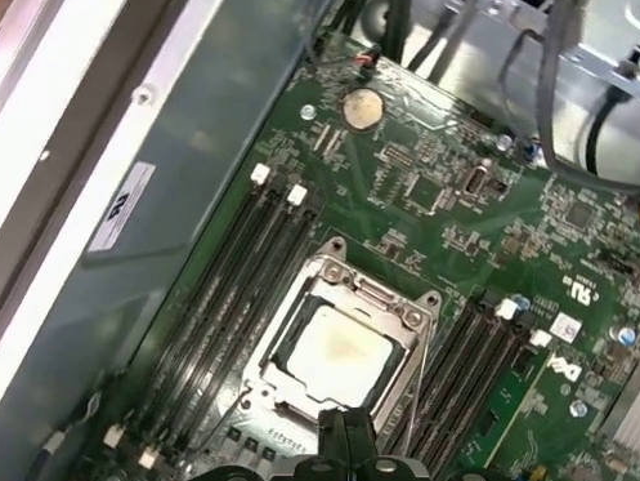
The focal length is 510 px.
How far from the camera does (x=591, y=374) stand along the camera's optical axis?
0.862 feet

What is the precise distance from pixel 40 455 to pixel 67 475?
57mm

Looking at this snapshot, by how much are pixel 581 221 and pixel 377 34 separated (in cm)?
14.4

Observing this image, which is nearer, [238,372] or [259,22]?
[259,22]

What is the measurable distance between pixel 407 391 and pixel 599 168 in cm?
15.6

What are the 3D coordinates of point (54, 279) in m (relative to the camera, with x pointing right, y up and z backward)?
(-0.059, -0.009, -0.113)

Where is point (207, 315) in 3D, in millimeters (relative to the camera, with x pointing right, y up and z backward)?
(-57, -38, -261)

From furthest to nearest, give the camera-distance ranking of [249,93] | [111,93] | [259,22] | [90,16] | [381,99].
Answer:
[90,16], [381,99], [249,93], [259,22], [111,93]

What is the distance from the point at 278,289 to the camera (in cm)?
26.1

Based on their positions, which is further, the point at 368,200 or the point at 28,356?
the point at 368,200

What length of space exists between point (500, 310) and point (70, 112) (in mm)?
204

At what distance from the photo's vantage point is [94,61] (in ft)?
0.360

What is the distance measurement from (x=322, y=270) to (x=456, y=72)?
0.128 m

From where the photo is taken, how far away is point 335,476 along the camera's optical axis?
0.349 ft

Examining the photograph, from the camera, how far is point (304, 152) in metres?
0.261

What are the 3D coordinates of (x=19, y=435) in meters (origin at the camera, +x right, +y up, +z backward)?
(-0.107, -0.070, -0.181)

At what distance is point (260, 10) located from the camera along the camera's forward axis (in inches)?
6.86

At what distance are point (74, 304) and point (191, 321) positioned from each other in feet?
0.352

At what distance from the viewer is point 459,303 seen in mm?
262

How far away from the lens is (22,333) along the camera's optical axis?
0.114 meters

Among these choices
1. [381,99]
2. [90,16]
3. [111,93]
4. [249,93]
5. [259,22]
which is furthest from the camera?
[90,16]

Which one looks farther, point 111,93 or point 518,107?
point 518,107

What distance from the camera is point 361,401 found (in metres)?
0.257
